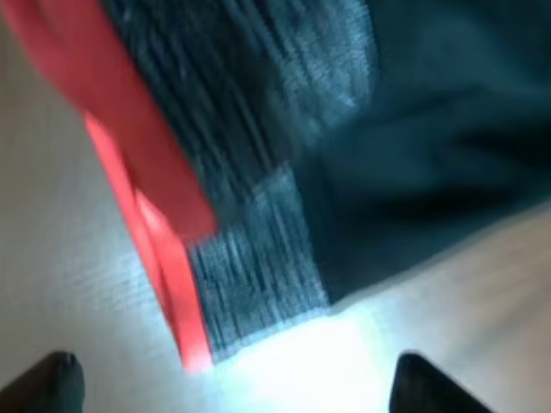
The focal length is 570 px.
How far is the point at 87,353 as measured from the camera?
17.8 cm

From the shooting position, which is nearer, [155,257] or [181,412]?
[155,257]

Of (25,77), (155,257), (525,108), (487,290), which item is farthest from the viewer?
(487,290)

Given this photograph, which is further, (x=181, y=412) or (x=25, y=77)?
(x=181, y=412)

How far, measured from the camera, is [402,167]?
187 mm

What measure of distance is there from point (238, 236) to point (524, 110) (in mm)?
104

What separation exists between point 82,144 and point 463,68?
0.388 ft

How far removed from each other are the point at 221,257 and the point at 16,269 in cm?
6.0

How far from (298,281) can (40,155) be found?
0.290ft

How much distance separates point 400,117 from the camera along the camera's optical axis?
0.18 meters

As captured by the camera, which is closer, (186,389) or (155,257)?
(155,257)

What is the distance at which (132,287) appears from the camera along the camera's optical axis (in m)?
0.17

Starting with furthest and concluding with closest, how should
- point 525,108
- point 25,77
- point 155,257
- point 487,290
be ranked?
point 487,290
point 525,108
point 155,257
point 25,77

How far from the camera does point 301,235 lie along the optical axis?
181mm

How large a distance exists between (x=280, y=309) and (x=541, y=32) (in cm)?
12.2

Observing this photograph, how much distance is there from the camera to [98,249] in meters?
0.17

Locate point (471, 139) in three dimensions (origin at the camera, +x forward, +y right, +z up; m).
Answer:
(0.191, 0.064, 0.022)

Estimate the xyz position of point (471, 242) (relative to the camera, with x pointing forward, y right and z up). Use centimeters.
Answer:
(20.7, 6.9, -1.2)

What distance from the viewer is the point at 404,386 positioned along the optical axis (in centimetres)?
8.9

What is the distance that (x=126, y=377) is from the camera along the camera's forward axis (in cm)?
18.5

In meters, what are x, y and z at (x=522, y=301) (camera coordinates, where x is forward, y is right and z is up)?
(0.225, 0.094, -0.036)

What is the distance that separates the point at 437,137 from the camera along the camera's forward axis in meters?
0.19

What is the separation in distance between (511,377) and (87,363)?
0.17 metres
